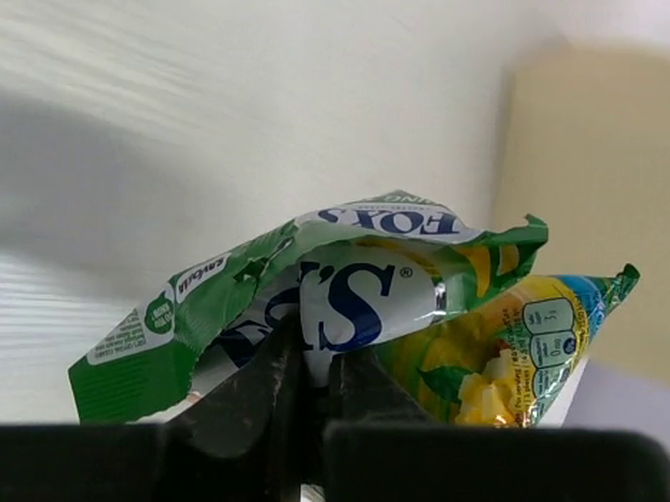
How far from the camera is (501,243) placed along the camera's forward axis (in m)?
0.123

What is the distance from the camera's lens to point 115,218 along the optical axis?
20.3cm

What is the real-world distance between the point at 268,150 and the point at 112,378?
0.138 meters

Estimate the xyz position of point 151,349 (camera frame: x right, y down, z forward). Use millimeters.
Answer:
(-43, 23, 130)

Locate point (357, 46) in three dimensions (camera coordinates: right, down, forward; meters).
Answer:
(0.011, -0.097, 0.268)

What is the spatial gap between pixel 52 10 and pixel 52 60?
0.014 meters

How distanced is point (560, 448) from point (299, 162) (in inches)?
9.36

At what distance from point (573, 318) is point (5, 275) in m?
0.171

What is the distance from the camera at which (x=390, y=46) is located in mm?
286

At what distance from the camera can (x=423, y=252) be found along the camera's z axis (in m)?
0.122

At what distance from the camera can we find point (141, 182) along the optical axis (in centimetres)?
20.6

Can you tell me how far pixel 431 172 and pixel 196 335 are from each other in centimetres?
25.4

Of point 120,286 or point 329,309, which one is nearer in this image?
point 329,309

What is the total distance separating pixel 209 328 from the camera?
121 millimetres

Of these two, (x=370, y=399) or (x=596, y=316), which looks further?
(x=596, y=316)

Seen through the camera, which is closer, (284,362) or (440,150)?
(284,362)

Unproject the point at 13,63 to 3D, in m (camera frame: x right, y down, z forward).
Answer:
(-0.093, -0.054, 0.165)

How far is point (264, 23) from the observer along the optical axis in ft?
0.738

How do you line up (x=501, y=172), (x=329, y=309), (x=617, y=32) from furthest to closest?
(x=617, y=32), (x=501, y=172), (x=329, y=309)

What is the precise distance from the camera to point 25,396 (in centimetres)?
19.7

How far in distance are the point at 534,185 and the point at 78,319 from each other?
0.302m

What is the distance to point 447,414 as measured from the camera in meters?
0.127

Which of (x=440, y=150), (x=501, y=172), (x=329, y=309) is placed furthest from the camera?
(x=501, y=172)
